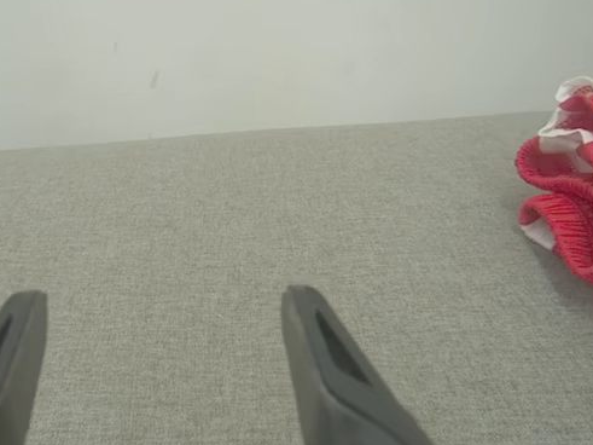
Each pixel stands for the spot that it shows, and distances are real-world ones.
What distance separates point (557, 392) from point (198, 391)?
0.120 m

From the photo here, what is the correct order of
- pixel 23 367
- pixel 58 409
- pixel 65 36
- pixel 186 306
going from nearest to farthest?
pixel 23 367, pixel 58 409, pixel 186 306, pixel 65 36

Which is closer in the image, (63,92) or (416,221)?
(416,221)

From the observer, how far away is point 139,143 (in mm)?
412

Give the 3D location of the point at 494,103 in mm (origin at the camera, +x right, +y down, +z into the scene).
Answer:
(178, -108, 589)

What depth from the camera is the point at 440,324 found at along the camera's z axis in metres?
0.236

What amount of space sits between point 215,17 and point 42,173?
0.796 ft

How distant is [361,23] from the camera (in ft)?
1.779

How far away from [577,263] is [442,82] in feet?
1.186

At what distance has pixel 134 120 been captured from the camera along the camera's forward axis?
1.847ft

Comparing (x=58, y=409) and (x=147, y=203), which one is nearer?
(x=58, y=409)

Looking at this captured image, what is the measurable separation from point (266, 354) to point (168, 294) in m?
0.053

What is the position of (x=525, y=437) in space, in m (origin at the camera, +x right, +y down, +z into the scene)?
(0.071, 0.067, 0.198)

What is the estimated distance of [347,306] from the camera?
9.58 inches

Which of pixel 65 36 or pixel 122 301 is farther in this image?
pixel 65 36

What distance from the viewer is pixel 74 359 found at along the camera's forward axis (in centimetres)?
21.3

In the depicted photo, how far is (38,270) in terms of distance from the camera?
0.258m

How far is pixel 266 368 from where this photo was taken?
0.701ft

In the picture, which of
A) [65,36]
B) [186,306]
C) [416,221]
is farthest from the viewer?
[65,36]

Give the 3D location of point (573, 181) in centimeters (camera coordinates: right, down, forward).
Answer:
(11.1, -1.6, 26.6)

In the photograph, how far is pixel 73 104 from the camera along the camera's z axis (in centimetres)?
54.8

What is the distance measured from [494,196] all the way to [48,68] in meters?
0.410

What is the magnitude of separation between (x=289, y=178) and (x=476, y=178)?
3.86 inches
